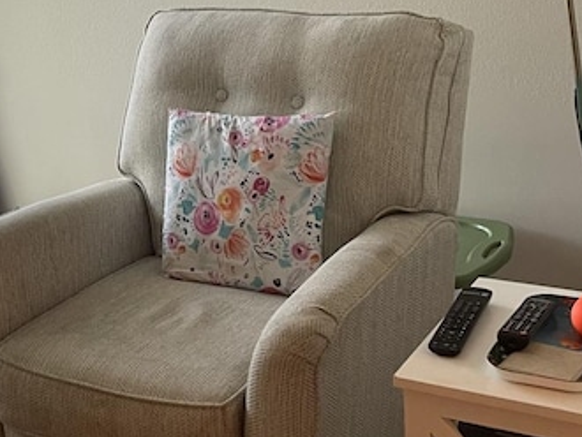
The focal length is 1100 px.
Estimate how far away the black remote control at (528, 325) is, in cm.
165.4
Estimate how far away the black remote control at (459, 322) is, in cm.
171.6
